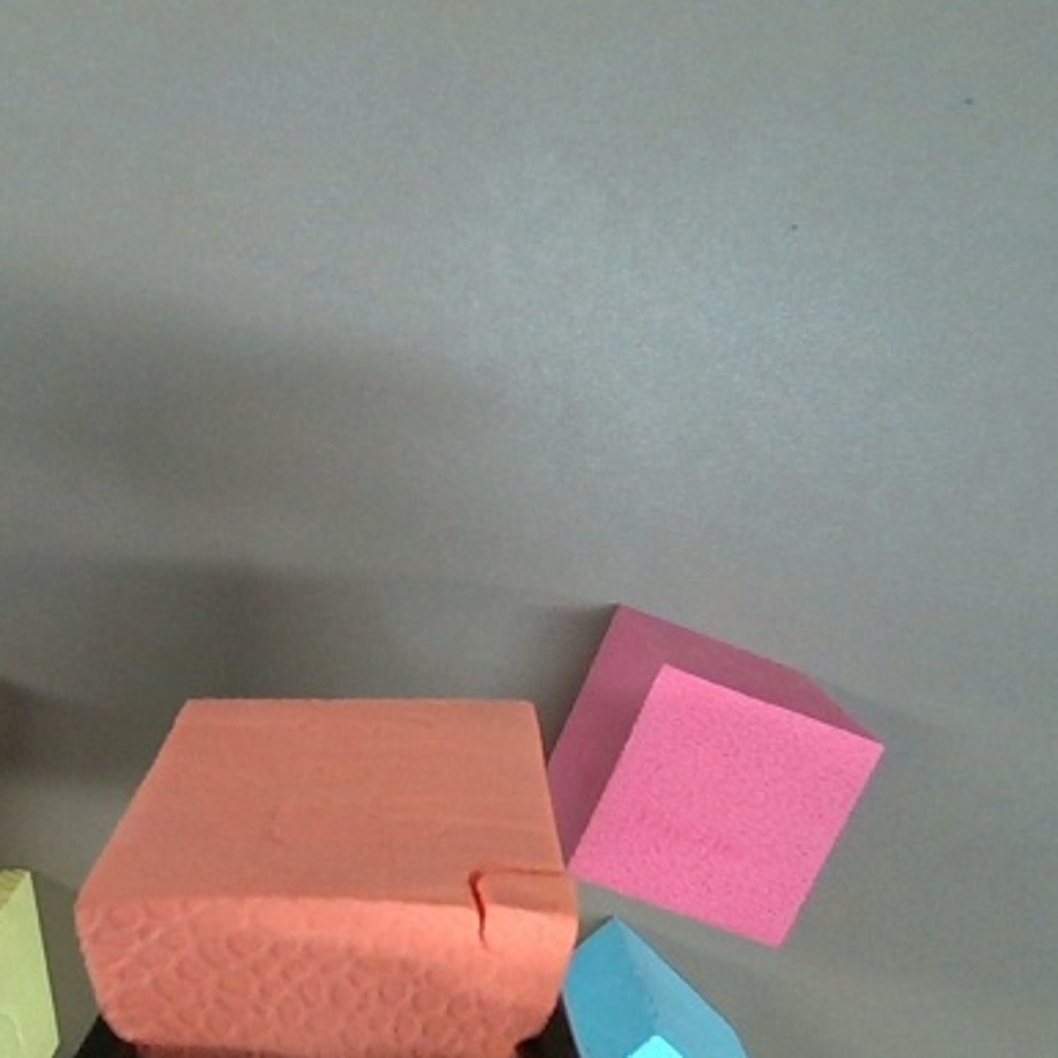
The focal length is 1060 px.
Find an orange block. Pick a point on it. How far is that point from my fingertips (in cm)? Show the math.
Where the fingertips would meet: at (339, 1010), depth ≈ 16.4 cm
Orange block: at (327, 894), depth ≈ 12.0 cm
Ahead = object depth − fingertip depth = 12.0 − 16.4 = -4.4 cm
Right of the fingertips ≈ 0.2 cm
Down from the fingertips ≈ -2.9 cm
Distance = √(ahead² + right² + down²) = √((-4.4)² + 0.2² + (-2.9)²) = 5.3 cm
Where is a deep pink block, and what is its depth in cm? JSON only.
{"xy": [719, 785], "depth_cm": 25.7}
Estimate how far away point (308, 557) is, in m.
0.30
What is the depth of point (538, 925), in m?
0.12
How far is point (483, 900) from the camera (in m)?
0.12
